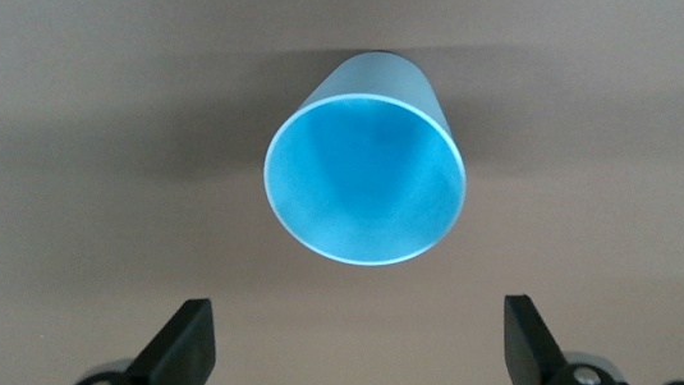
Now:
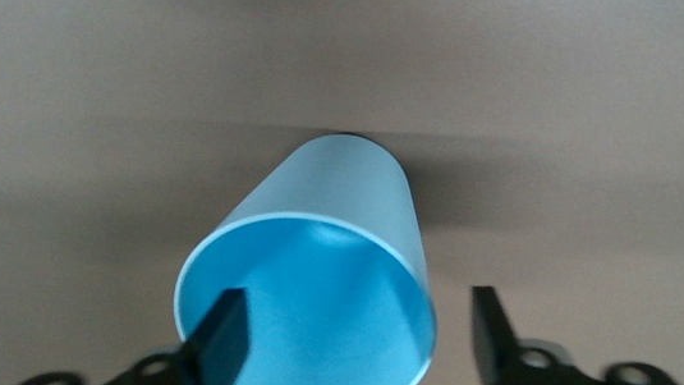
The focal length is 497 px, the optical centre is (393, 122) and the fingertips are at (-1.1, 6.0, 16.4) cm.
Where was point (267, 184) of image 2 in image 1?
[324, 87]
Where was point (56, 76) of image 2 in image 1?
[127, 23]
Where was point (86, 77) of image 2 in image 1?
[152, 22]
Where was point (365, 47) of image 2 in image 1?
out of view
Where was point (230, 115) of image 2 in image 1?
[277, 44]
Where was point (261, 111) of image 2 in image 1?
[303, 39]
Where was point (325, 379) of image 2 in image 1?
[378, 235]
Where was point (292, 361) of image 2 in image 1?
[353, 224]
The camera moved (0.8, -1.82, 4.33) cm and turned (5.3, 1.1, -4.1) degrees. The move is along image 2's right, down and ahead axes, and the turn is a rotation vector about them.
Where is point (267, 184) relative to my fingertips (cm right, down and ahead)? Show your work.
Match in image 1: (324, 87)
Lens distortion: small
Without the rotation = (324, 87) rotated by (-5.3, -1.1, 4.1) degrees = (315, 128)
Shift in y = 128 - 184 = -56 px
Pixels from centre = 128 - 122 = 6 px
Depth = (focal length · move down - pixels from centre · move ahead) / shift = (497 · (-1.82) - 6 · 4.33) / (-56) = (-904.54 - 25.98) / (-56) = -930.52 / (-56) = 16.6 cm
Right of the camera = (x - centre x) · depth / focal length = (267 - 393) · 16.6 / 497 = -4.2 cm
Down from the camera = (y - centre y) · depth / focal length = (184 - 122) · 16.6 / 497 = 2.1 cm
Offset = (right, down, depth) - fingertips = (-4.2, 2.1, 16.6) - (-1.1, 6.0, 16.4) = (-3.1, -3.9, 0.2) cm
Between the fingers? no
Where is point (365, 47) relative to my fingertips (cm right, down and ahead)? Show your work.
Match in image 1: out of view, so can't triangulate
Depth ≈ 19.6 cm
Right of the camera = (x - centre x) · depth / focal length = (365 - 393) · 19.6 / 497 = -1.1 cm
Down from the camera = (y - centre y) · depth / focal length = (47 - 122) · 19.6 / 497 = -3.0 cm
Offset = (right, down, depth) - fingertips = (-1.1, -3.0, 19.6) - (-1.1, 6.0, 16.4) = (0.0, -9.0, 3.2) cm
Between the fingers? no
